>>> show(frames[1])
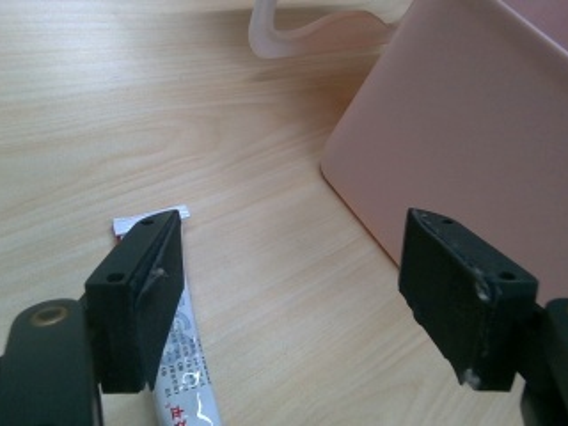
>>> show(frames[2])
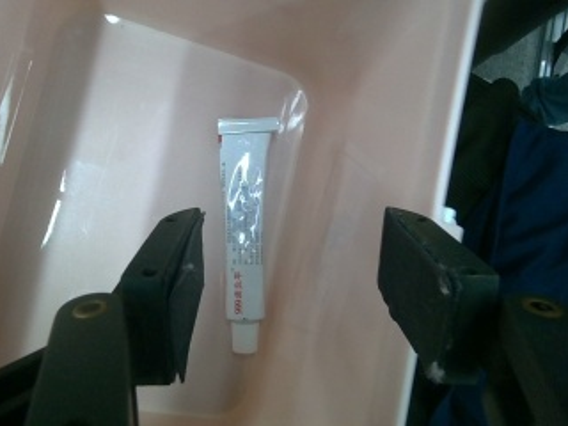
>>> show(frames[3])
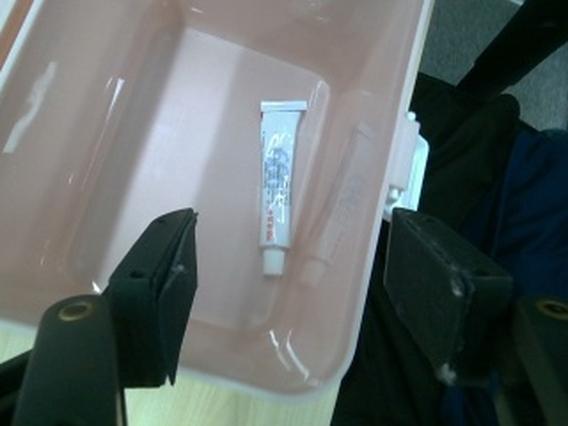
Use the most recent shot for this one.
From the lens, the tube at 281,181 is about 0.276 meters away.
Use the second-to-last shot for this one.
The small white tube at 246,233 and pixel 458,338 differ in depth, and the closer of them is pixel 458,338.
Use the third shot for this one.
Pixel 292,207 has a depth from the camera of 0.281 meters.
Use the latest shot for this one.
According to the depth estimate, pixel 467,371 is 0.076 meters from the camera.
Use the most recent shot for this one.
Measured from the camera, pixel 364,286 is 0.157 meters away.
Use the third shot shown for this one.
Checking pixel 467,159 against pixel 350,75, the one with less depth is pixel 350,75.
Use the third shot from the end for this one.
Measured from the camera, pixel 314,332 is 0.184 meters away.
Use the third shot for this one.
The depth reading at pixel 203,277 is 0.264 meters.
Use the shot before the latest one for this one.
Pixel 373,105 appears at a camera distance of 0.161 meters.
